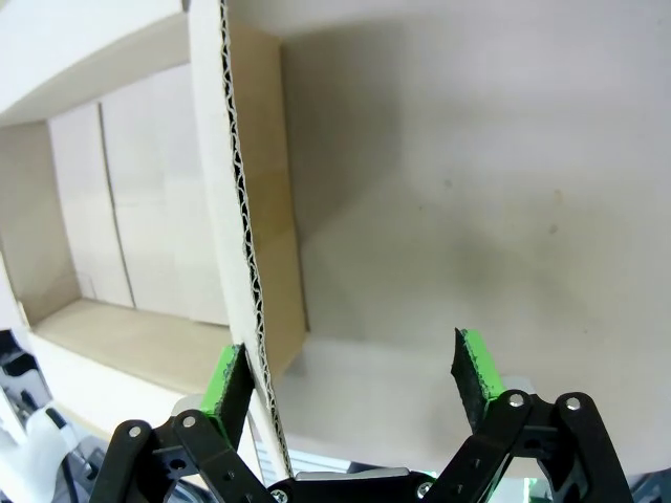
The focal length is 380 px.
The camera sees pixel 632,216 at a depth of 210 mm.
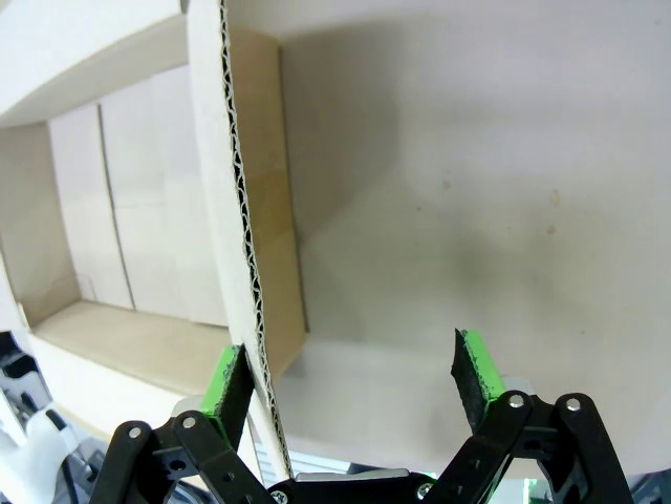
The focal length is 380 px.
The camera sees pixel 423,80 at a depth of 238 mm.
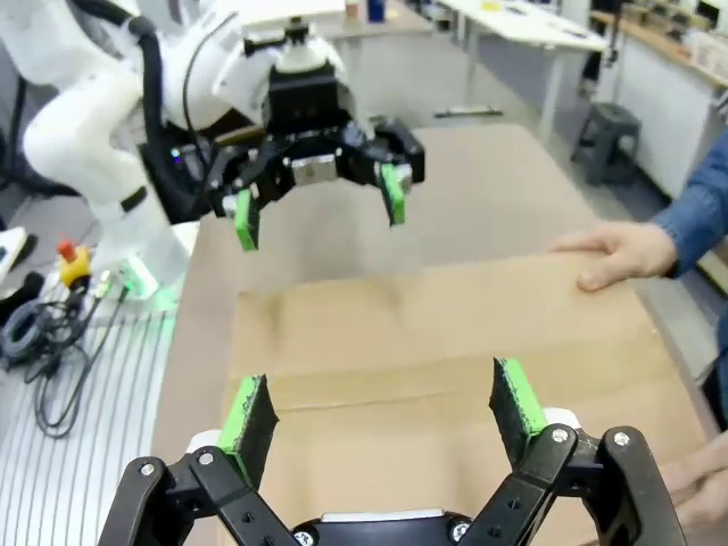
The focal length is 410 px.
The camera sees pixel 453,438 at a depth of 260 mm.
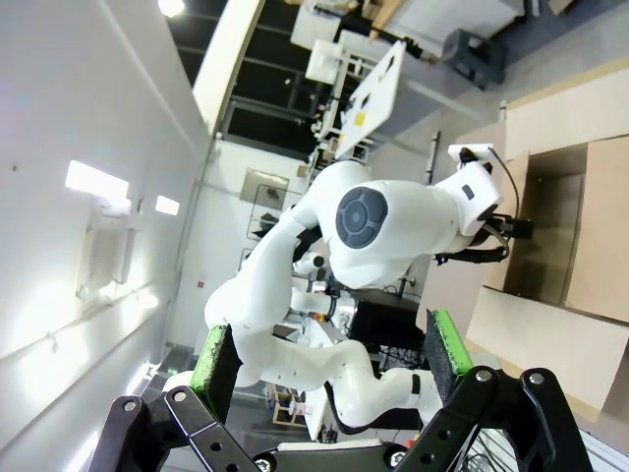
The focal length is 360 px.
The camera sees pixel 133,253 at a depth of 2123 mm.
